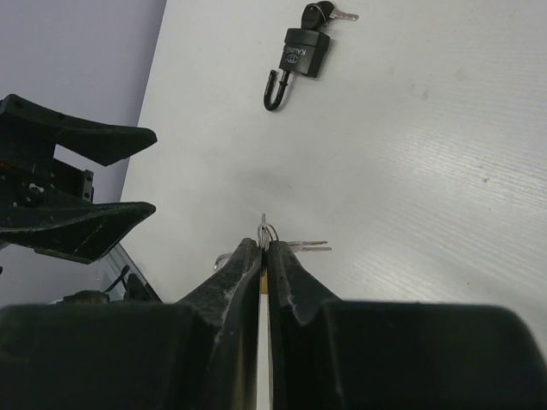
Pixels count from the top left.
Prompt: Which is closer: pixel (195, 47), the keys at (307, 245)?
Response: the keys at (307, 245)

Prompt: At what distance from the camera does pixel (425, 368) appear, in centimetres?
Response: 2.9 centimetres

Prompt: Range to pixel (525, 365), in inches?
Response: 1.2 inches

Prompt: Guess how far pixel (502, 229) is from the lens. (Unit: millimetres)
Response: 259 millimetres

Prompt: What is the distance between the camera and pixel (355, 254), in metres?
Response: 0.348 metres

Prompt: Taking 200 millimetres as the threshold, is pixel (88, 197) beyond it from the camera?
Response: yes

